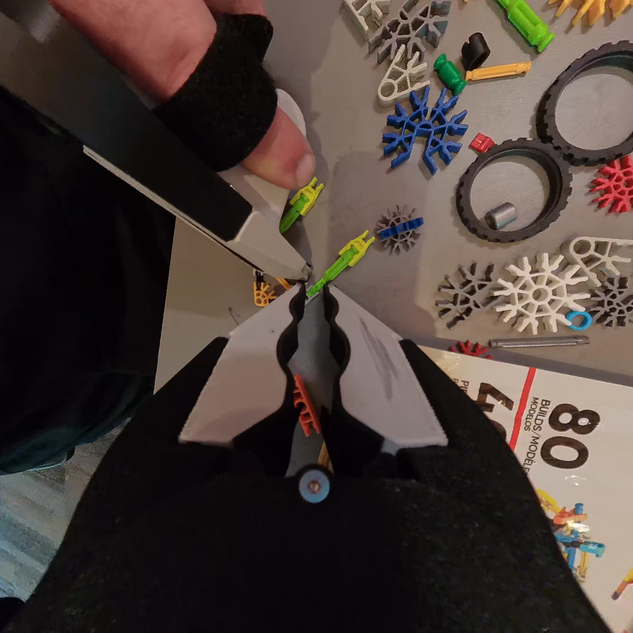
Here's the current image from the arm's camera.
What's the additional depth of the surface at (149,224) compared with the surface at (174,285) in inches? Answer: My estimate is 2.5 in.
Guess how far the surface at (175,72) is from the lens. Answer in inches. Answer: 2.4 in from the camera.
the camera and the surface at (188,63) less than 1 in apart? (Y/N) Answer: N
is the surface at (285,2) closer than 10 in to the camera
(Y/N) Answer: Y
Find the depth of the surface at (376,416). Answer in inches. Answer: I'd say 2.7 in.
How far does the camera sit from the surface at (222,385) in inches? Answer: About 3.0 in.
Say how far the surface at (149,224) is from the surface at (174,285). Answer in inches. Answer: 4.2 in
Calculate the distance from the surface at (188,63) to the surface at (285,2). Answer in inches. Answer: Looks like 5.2 in.
